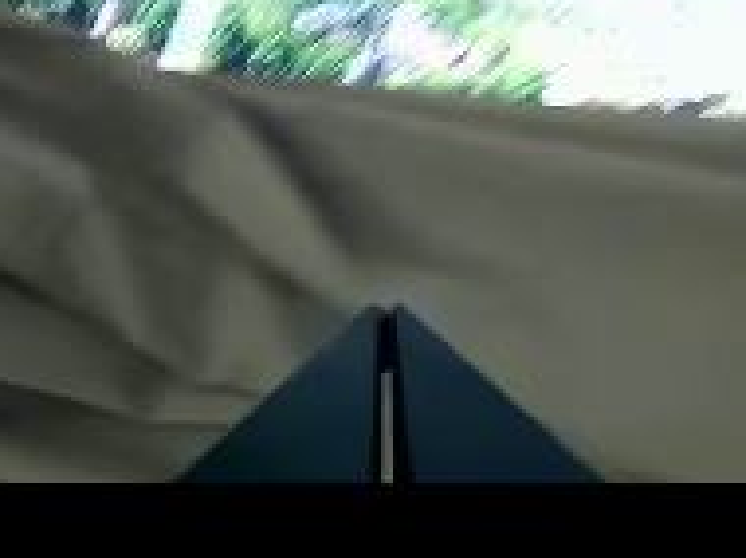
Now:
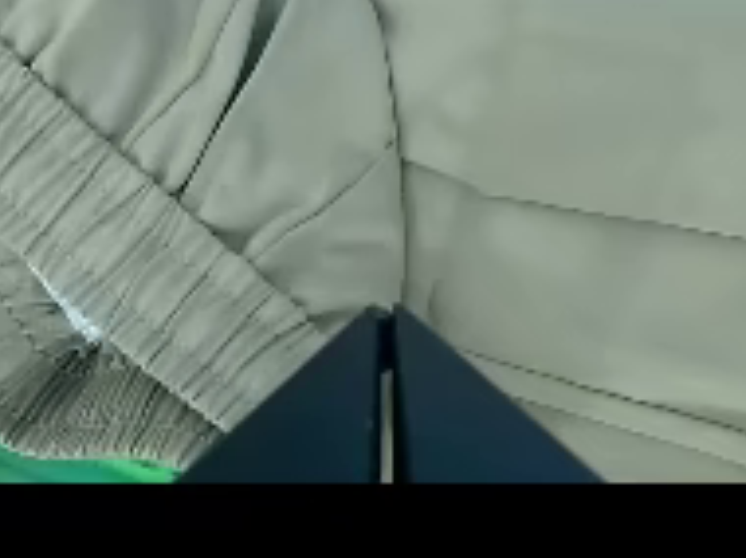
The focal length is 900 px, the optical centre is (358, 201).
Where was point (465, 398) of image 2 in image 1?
on the gripper
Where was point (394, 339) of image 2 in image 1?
on the gripper
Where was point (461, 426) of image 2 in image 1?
on the gripper
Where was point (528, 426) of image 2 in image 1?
on the gripper
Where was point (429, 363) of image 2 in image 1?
on the gripper
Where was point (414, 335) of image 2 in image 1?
on the gripper
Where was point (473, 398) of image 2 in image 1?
on the gripper
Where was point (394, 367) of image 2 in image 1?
on the gripper
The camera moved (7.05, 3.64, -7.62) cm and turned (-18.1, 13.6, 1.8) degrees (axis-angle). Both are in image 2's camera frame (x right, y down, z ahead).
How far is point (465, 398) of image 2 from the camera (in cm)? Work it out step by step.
In image 1: it moves with the camera, so can't triangulate
Depth ≈ 12.5 cm
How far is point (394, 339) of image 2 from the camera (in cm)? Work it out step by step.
In image 1: it moves with the camera, so can't triangulate
Depth ≈ 14.8 cm
